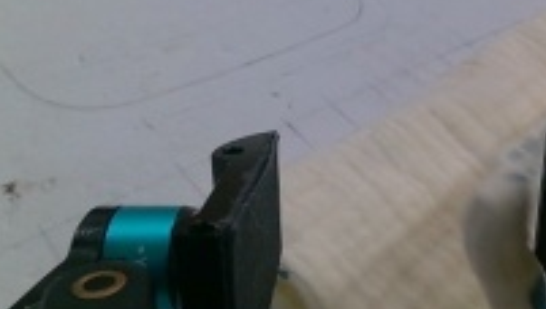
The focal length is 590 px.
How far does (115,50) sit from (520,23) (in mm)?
175

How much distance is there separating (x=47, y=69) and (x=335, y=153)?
9.8 centimetres

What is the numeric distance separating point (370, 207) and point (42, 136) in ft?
0.321

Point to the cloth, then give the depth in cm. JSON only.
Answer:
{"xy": [430, 272], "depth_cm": 14.6}

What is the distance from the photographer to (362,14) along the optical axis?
0.821 ft

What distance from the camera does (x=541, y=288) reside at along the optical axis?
11.4 centimetres

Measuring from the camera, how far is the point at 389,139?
0.630 feet

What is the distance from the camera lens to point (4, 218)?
0.160m

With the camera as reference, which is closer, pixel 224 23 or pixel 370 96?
pixel 370 96

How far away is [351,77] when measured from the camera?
21.9 cm

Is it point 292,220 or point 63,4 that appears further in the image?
point 63,4

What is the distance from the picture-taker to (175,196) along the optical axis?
0.171 metres

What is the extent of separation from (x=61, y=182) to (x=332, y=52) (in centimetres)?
10.9

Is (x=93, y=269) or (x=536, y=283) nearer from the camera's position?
(x=93, y=269)

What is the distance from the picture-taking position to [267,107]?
0.660ft

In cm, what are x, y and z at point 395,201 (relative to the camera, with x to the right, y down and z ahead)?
(3.6, 1.4, 17.0)

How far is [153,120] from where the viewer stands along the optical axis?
191 millimetres

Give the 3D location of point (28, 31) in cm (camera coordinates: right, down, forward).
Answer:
(-8.3, -4.3, 21.6)
